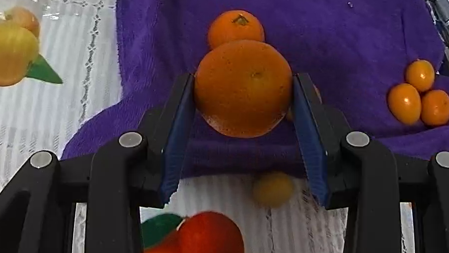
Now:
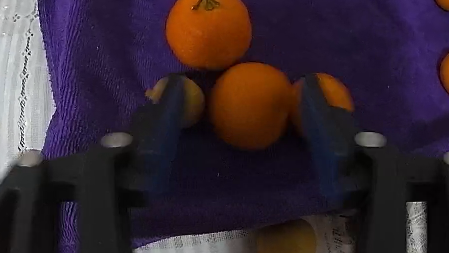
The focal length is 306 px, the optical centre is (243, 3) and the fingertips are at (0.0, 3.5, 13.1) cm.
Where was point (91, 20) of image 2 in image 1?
[159, 18]
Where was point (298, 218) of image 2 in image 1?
[282, 168]
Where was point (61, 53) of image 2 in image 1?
[133, 38]
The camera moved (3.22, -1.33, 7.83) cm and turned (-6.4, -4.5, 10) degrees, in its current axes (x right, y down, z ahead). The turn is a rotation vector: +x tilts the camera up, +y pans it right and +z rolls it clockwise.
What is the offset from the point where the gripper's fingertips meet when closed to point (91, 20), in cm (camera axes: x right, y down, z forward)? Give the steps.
In image 1: (159, 18)
Lens distortion: too large to triangulate
Estimated depth ≈ 13.0 cm
Right of the camera ≈ -7.1 cm
Down from the camera ≈ 0.8 cm
Offset = (right, down, depth) - fingertips = (-7.1, 0.8, 13.0) - (0.0, 3.5, 13.1) = (-7.1, -2.7, -0.1) cm
Would the fingertips close on that exact spot? no
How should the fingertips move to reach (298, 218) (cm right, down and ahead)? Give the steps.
In image 1: (282, 168)
Lens distortion: too large to triangulate
Estimated depth ≈ 10.7 cm
Right of the camera ≈ 2.4 cm
Down from the camera ≈ 9.3 cm
Offset = (right, down, depth) - fingertips = (2.4, 9.3, 10.7) - (0.0, 3.5, 13.1) = (2.4, 5.8, -2.4) cm
Would the fingertips close on that exact spot? no
